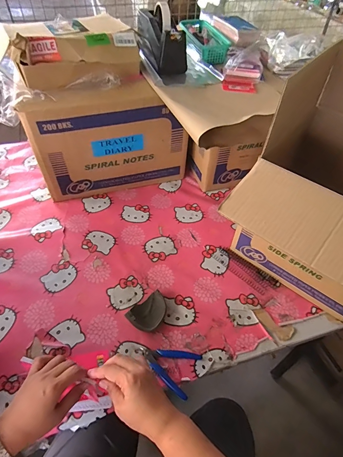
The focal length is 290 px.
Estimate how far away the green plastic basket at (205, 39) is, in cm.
82.4
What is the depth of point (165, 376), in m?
0.554
